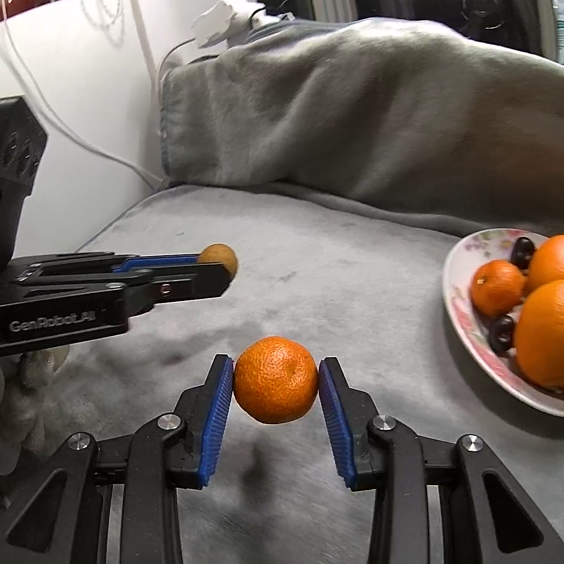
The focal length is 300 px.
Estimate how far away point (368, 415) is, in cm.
8.3
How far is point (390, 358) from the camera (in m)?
0.183
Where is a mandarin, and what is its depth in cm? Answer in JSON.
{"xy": [276, 380], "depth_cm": 11.1}
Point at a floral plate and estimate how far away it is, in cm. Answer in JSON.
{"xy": [458, 292], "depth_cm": 18.2}
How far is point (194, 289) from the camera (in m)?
0.144
